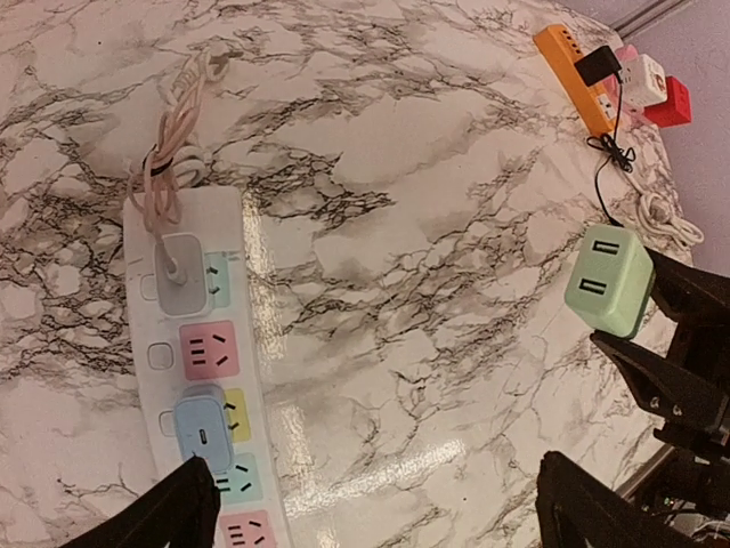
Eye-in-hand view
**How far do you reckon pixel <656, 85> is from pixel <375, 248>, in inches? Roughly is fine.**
I get 18 in.

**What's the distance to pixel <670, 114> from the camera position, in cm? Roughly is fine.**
I'd estimate 41 cm.

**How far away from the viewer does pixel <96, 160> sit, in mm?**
The camera is 224 mm from pixel <96, 160>.

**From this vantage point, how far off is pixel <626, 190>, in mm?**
Maybe 437 mm.

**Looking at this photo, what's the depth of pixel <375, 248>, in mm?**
Pixel <375, 248> sits about 295 mm away.

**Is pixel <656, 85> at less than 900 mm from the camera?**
yes

